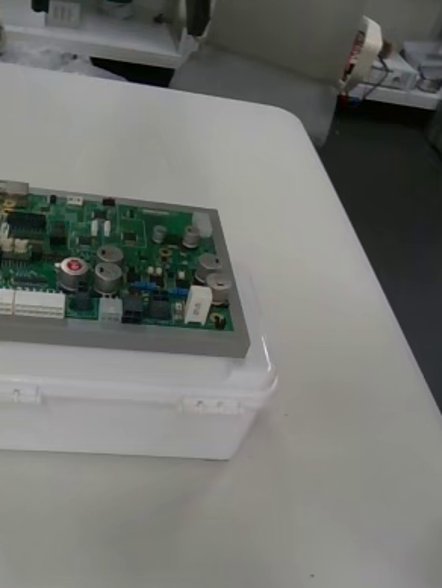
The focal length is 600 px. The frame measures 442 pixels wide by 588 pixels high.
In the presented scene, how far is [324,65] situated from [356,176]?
71.3 cm

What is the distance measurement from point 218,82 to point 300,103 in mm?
250

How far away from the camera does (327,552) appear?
0.454 m

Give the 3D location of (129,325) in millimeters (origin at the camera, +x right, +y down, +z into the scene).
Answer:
(-60, 21, 386)

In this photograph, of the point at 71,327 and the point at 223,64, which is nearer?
the point at 71,327

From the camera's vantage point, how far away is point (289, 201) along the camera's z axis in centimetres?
87.4

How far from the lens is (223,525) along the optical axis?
1.471 feet

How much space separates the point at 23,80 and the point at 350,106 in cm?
231.7

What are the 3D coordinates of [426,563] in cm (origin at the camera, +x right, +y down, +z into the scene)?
(16.7, 21.9, 47.0)

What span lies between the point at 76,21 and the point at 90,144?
1.972m

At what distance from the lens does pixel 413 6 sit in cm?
299.4

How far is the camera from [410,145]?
2919 mm

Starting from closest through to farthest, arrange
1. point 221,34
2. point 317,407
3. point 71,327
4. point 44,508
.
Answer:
1. point 71,327
2. point 44,508
3. point 317,407
4. point 221,34

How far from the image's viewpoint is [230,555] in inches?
16.91

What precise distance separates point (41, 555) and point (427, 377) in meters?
1.479

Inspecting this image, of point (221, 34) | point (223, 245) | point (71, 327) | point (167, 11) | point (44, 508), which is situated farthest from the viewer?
point (167, 11)

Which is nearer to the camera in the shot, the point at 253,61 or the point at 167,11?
the point at 253,61

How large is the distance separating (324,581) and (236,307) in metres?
0.219

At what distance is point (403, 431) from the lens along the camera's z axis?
0.579 metres

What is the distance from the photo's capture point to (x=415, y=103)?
9.399 ft

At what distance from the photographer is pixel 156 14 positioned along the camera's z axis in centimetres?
278.0

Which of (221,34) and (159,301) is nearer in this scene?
(159,301)

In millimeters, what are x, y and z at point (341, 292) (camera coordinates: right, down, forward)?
(144, 0, 734)
